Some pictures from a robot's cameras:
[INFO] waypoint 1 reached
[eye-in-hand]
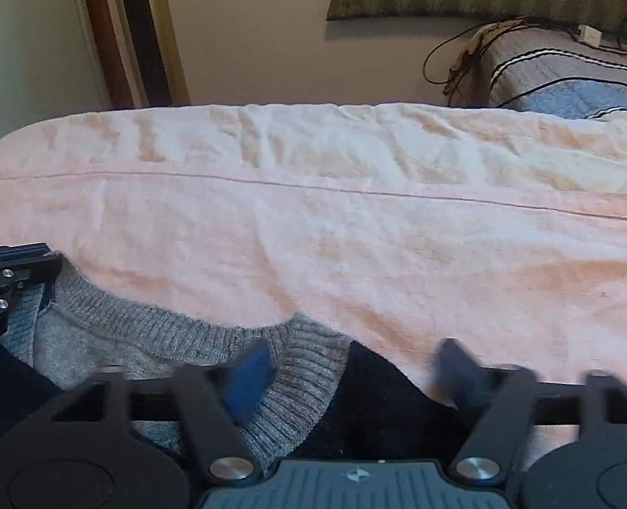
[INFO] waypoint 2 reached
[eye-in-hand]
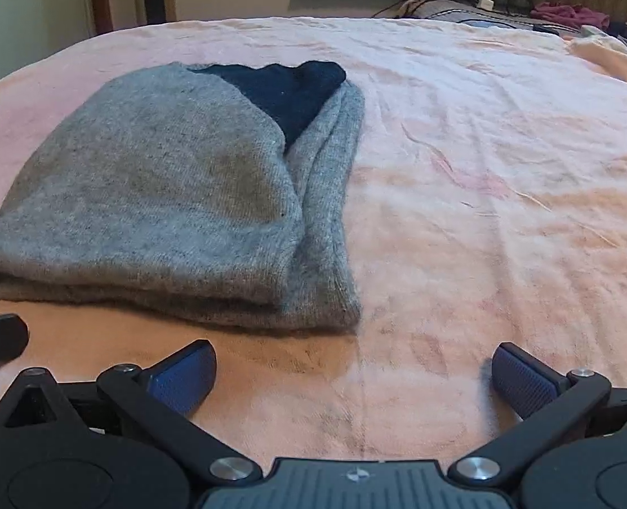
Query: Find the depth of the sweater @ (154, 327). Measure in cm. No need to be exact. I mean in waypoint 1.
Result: roughly 18 centimeters
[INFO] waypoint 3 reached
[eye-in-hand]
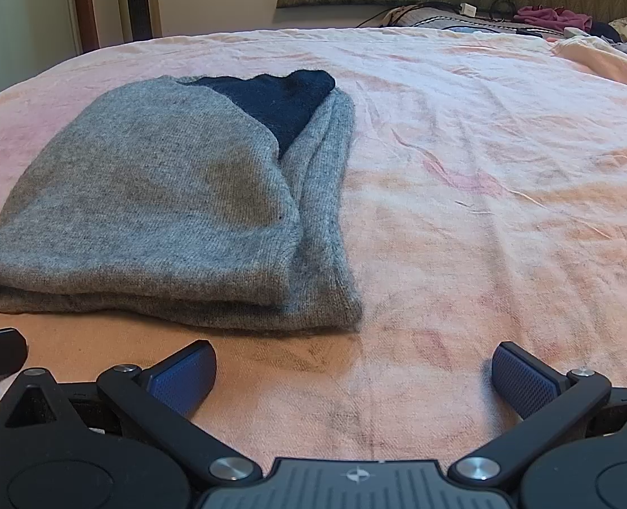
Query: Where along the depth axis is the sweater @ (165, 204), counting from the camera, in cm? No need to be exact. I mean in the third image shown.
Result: roughly 19 centimeters
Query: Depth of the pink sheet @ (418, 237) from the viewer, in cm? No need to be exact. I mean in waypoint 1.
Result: roughly 21 centimeters
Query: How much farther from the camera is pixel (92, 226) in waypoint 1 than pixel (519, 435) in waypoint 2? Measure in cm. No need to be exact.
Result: 21 centimeters
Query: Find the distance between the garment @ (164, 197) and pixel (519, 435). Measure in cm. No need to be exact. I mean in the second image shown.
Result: roughly 18 centimeters
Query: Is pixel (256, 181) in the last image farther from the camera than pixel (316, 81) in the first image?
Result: nope
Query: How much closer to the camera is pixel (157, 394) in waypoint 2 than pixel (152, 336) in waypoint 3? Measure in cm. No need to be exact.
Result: 6 centimeters
